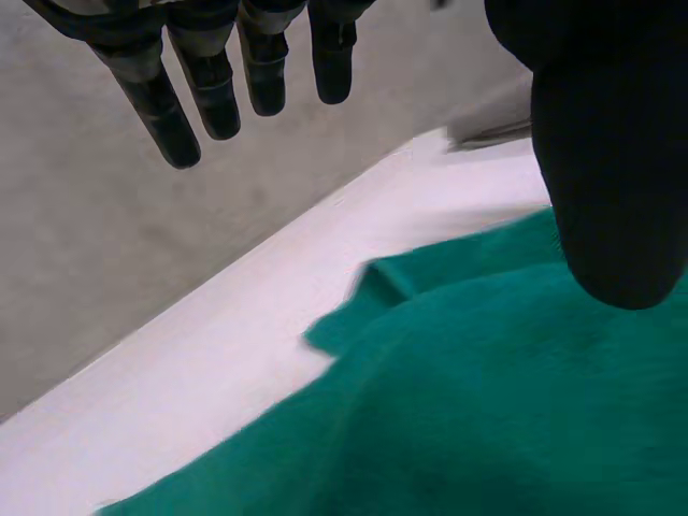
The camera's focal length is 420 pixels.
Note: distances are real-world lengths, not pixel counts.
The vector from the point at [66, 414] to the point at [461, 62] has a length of 1099 mm.
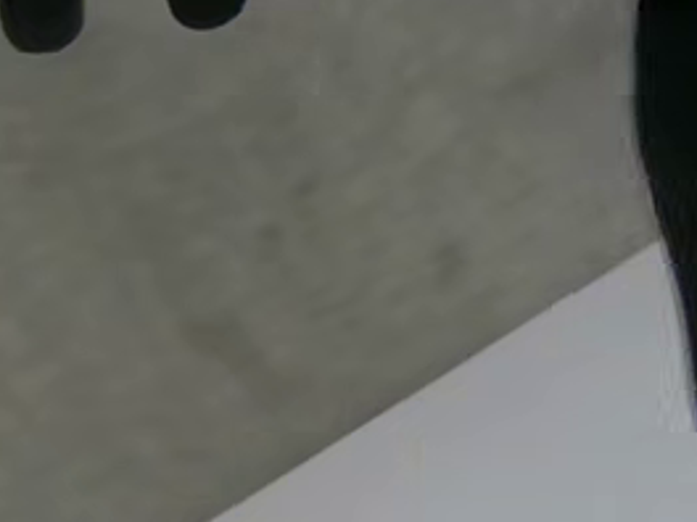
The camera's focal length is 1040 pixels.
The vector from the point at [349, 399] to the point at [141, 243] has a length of 185 mm.
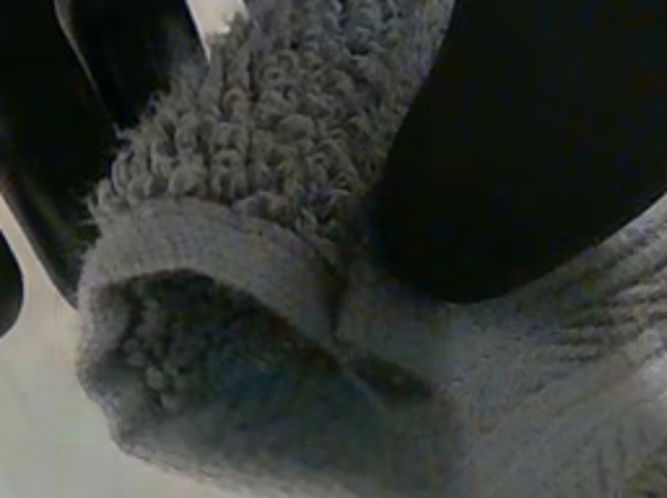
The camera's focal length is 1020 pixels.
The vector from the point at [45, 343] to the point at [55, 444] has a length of 67 mm.
